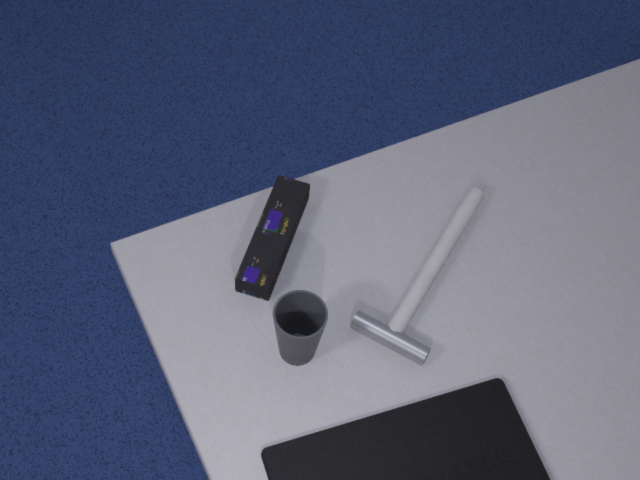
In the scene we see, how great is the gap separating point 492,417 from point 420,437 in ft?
0.328

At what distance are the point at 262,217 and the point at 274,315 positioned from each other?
20.1 centimetres

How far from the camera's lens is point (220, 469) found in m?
1.166

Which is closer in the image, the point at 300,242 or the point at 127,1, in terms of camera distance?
the point at 300,242

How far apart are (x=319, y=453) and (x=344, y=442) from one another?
0.115ft

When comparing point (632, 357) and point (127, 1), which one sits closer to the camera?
point (632, 357)

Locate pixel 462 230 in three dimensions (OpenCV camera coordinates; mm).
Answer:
(207, -14, 1362)

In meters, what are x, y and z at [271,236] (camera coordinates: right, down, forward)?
(-0.068, -0.005, 1.314)

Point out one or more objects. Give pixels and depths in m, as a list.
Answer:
- hammer (419,289): 1.296 m

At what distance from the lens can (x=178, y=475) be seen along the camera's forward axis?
2089 mm

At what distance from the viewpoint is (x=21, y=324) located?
7.438 ft

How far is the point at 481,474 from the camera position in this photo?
46.06 inches

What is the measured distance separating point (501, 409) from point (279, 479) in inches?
11.94

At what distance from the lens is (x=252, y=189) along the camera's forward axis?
8.295ft

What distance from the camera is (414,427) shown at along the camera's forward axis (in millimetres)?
1200

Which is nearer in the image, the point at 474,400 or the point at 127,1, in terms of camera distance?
the point at 474,400

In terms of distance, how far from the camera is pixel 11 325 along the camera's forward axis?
226.4 centimetres

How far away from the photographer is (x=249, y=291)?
1293 mm
